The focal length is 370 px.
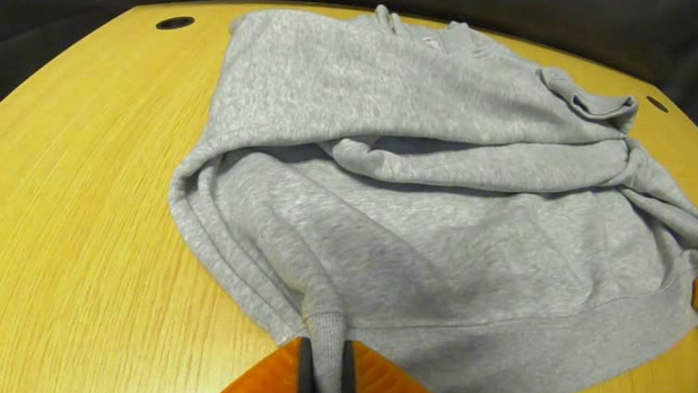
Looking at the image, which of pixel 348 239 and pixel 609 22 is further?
pixel 609 22

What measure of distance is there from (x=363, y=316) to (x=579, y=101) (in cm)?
29.9

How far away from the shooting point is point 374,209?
0.669 feet

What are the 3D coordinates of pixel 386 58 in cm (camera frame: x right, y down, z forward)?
(2.9, -11.6, 24.9)

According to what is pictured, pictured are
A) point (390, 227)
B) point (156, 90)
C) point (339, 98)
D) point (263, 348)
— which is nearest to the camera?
point (263, 348)

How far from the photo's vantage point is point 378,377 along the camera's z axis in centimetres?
10.9

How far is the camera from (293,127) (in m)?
0.209

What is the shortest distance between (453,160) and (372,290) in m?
0.118

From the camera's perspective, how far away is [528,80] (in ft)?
0.999

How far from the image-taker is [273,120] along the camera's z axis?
21.0 cm

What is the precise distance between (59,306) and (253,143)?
15.0cm

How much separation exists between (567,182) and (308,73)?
0.206 meters

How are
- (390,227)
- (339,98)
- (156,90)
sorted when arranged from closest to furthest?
(390,227) → (339,98) → (156,90)

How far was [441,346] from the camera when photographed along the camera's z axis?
0.487 ft

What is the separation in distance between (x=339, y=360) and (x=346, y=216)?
81 millimetres

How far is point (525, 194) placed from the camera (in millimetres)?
228

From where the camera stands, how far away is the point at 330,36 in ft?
0.811

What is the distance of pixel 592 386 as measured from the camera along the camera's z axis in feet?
0.455

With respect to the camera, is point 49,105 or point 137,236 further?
point 49,105

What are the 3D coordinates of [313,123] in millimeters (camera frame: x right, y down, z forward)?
(-21, -50, 213)

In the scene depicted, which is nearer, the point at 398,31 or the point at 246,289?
the point at 246,289

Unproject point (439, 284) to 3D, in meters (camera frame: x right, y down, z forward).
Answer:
(0.045, 0.048, 0.168)

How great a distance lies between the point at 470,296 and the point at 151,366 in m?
0.156
